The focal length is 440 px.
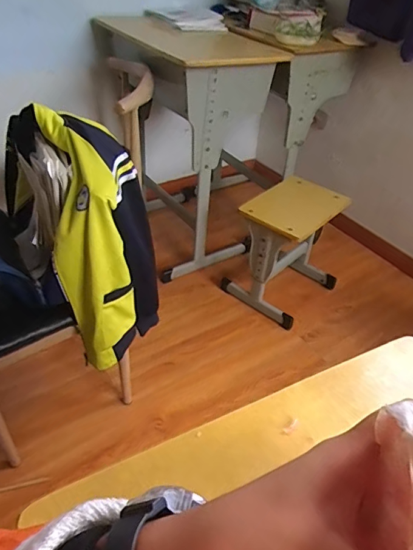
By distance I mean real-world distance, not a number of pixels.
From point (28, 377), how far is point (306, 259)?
1031 mm

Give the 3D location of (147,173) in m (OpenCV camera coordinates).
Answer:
(-0.260, -0.452, 1.939)

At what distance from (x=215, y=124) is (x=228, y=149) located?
82.3cm

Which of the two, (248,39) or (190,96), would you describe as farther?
(248,39)

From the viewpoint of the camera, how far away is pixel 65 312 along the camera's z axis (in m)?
0.92

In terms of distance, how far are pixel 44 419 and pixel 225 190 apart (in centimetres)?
130.3

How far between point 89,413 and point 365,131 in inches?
54.07

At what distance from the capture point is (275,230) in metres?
1.30

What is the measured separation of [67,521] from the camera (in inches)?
8.04

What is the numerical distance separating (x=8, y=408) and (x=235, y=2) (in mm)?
1605

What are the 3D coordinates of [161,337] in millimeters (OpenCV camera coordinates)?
(-145, 204, 1415)

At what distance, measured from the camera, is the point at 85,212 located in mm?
779

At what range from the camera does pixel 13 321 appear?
0.88 metres

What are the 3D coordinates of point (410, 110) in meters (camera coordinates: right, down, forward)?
(0.695, -0.563, 1.489)

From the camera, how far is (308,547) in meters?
0.16

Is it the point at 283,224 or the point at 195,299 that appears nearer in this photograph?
the point at 283,224

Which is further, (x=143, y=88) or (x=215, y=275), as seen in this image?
(x=215, y=275)

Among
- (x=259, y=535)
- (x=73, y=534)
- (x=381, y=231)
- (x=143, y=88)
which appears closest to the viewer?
(x=259, y=535)

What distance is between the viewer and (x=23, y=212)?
1.05m

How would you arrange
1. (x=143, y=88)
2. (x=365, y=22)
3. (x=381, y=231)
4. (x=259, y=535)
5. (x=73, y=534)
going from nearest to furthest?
(x=259, y=535), (x=73, y=534), (x=143, y=88), (x=365, y=22), (x=381, y=231)

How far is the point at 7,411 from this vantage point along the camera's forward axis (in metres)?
1.23

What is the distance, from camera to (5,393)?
4.130 feet

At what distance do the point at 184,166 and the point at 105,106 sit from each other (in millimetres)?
586
